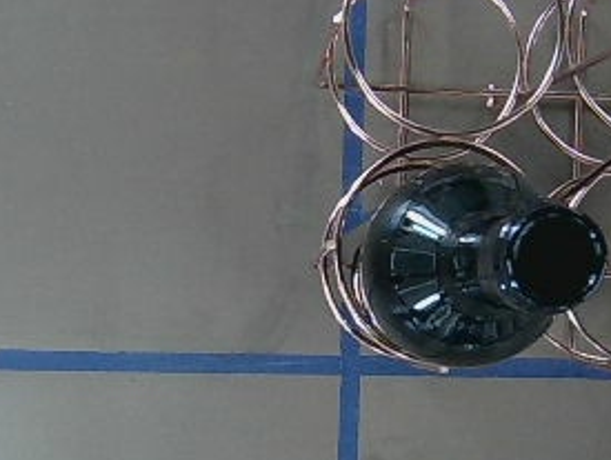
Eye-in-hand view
camera depth of the spot at pixel column 134, row 216: 51 cm
depth at the spot at pixel column 307, row 214: 51 cm
the spot at pixel column 212, row 381 depth value: 50 cm
the spot at pixel column 107, row 241 depth (from camera): 50 cm
lens-to-spot at pixel column 212, row 187 distance: 51 cm
line length the spot at pixel column 212, row 381 to the spot at pixel column 372, row 158: 14 cm
the spot at pixel column 361, row 405 depth estimate: 50 cm
the spot at pixel column 372, row 158 camera distance: 51 cm
